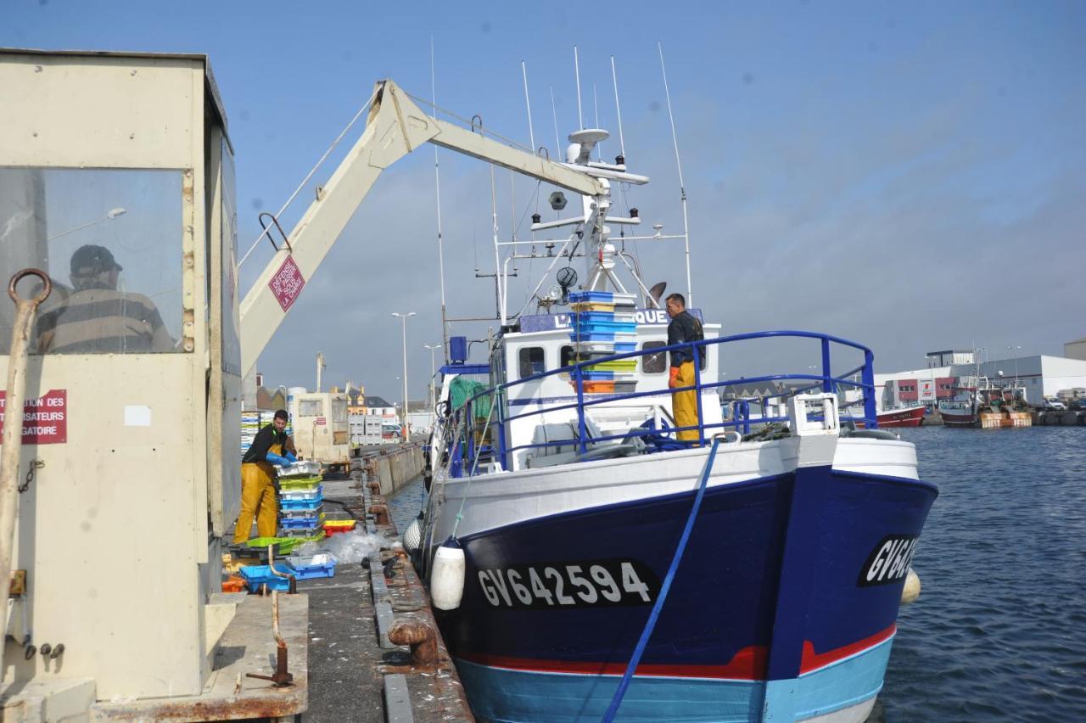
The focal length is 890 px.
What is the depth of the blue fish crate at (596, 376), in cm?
851.6
